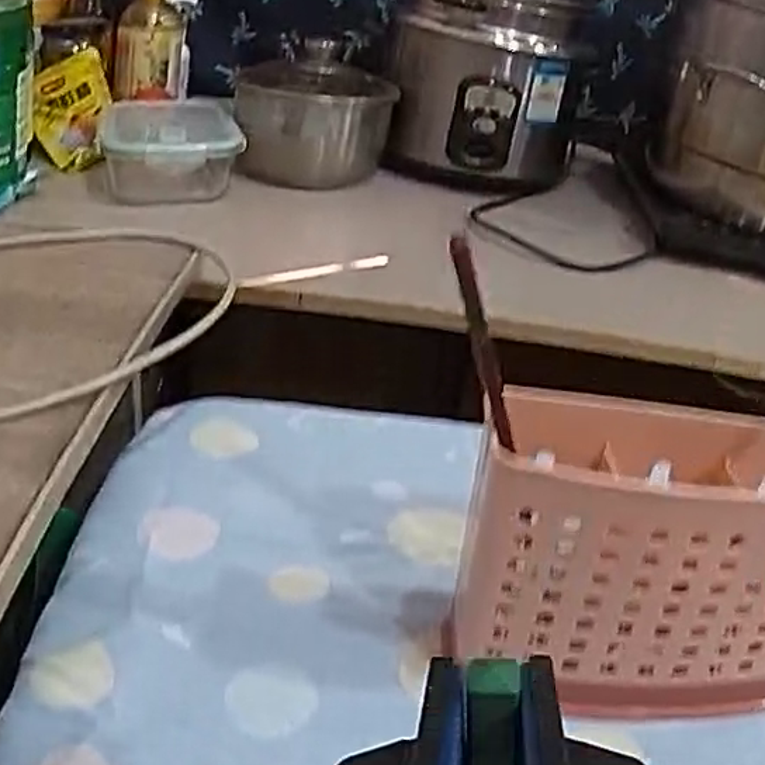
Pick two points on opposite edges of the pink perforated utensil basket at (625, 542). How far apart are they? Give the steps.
True size ≈ 16.0 cm
Edges: (632, 717), (670, 407)
Apparent size = √((670 - 632)² + (717 - 407)²) = 312 px
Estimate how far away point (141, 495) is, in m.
0.504
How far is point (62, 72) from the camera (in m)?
0.836
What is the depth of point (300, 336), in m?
0.821
